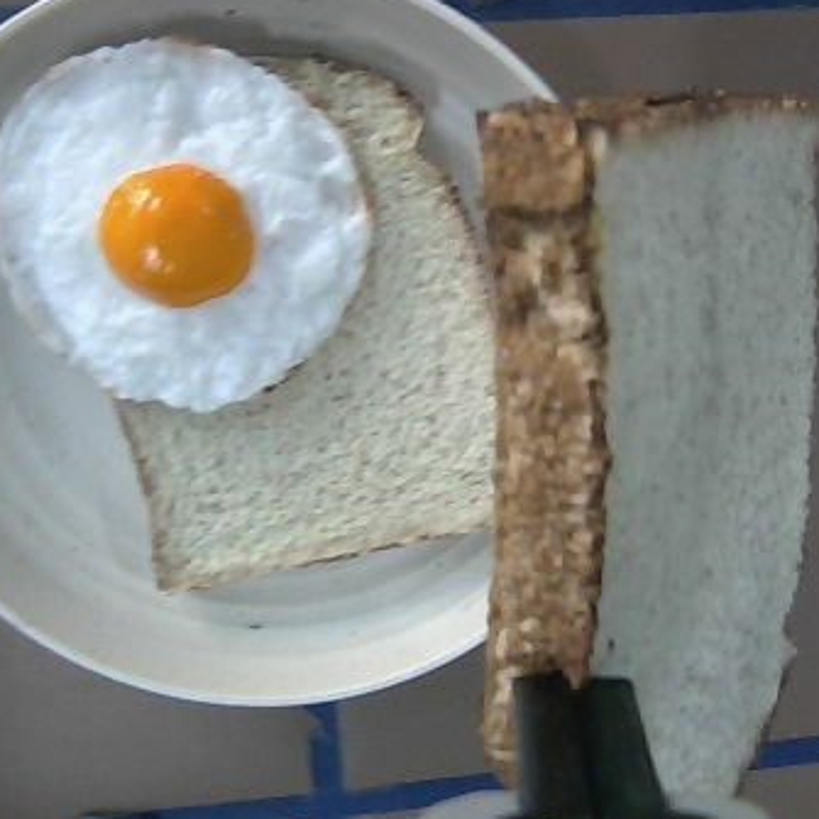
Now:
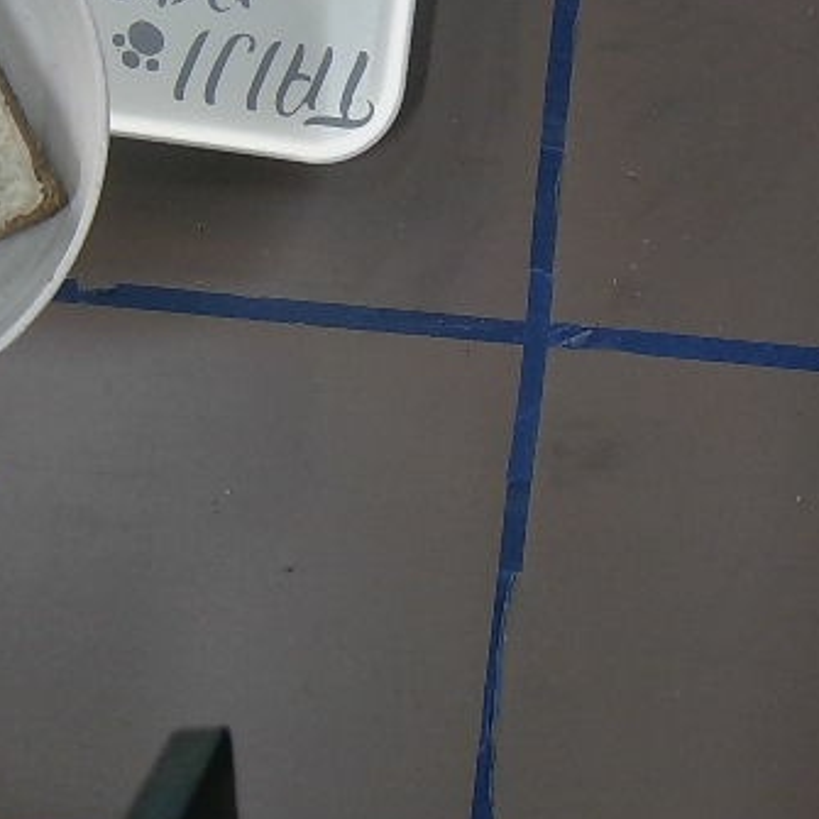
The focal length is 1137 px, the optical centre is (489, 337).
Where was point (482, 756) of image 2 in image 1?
out of view
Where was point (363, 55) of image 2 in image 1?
out of view
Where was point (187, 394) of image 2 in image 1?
hidden
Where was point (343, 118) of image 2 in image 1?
out of view
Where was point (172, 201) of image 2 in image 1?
out of view
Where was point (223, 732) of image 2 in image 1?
on the gripper
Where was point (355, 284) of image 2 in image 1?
out of view
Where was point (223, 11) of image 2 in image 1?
out of view
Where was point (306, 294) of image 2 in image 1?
out of view
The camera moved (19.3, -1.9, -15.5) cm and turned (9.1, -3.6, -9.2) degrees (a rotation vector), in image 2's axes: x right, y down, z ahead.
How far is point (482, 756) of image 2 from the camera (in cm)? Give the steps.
Match in image 1: out of view, so can't triangulate
Depth by eye ≈ 49.0 cm
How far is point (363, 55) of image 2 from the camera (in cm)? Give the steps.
Match in image 1: out of view, so can't triangulate
Depth by eye ≈ 46.1 cm
